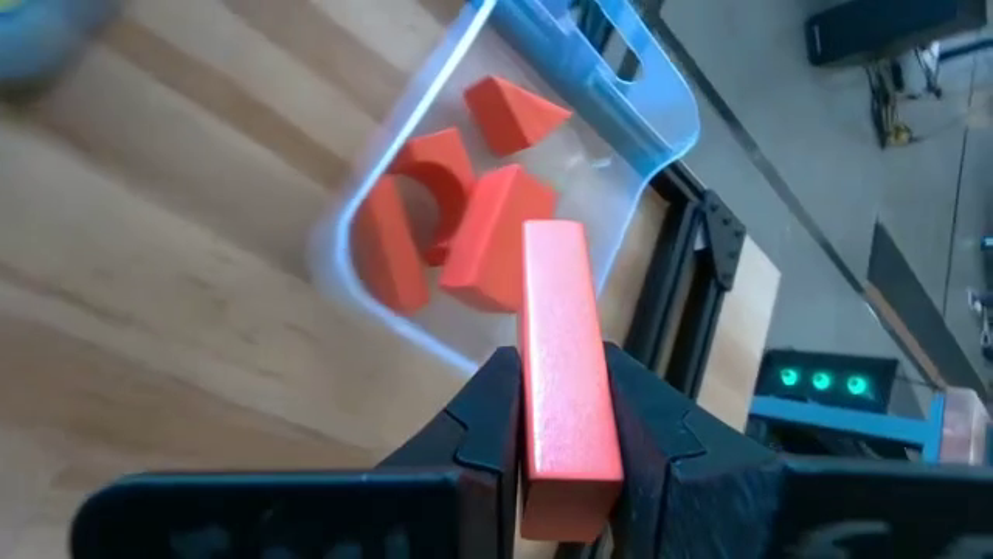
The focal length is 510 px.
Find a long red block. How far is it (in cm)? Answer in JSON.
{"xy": [562, 365], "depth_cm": 8.9}
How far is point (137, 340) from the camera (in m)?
0.19
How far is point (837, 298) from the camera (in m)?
2.72
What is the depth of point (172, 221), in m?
0.20
